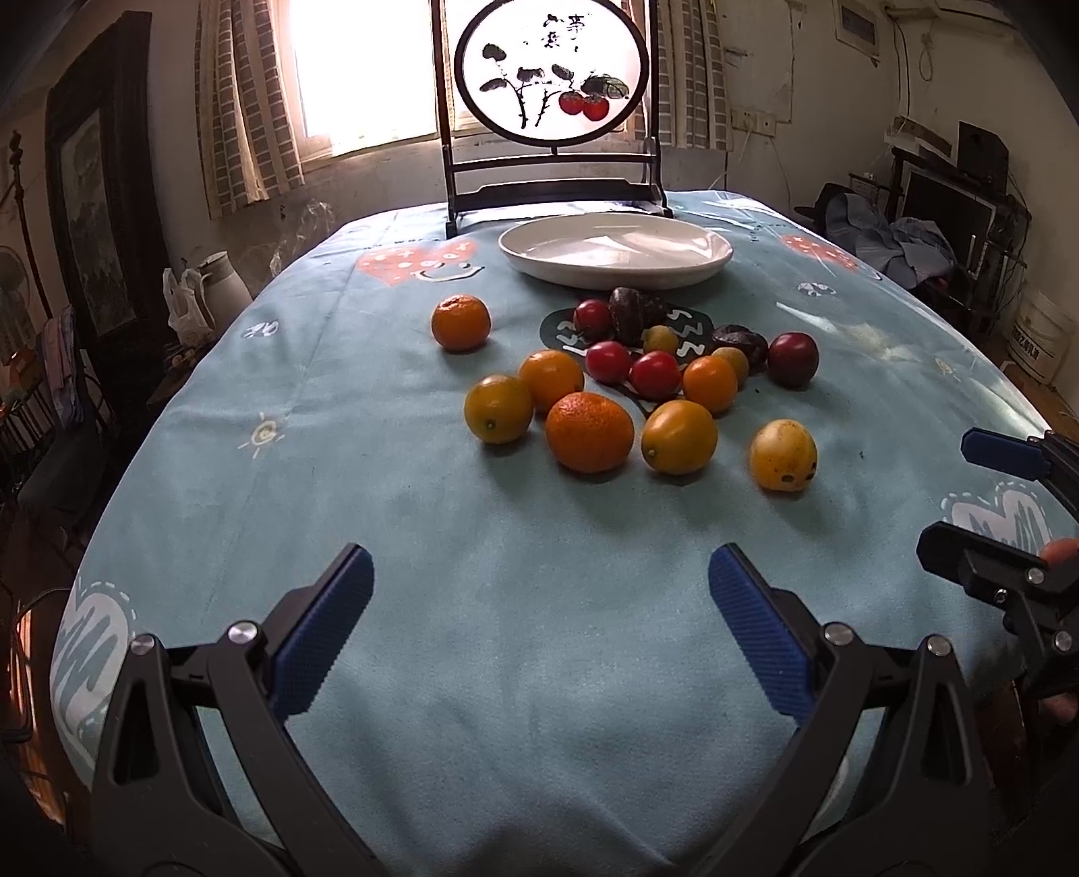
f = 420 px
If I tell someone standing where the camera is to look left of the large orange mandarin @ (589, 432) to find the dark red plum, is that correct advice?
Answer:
no
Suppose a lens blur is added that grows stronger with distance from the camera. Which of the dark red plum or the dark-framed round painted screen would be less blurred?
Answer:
the dark red plum
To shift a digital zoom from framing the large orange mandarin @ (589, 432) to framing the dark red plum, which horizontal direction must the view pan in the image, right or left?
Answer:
right
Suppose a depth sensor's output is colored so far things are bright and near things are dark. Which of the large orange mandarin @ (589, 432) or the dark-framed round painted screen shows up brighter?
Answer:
the dark-framed round painted screen
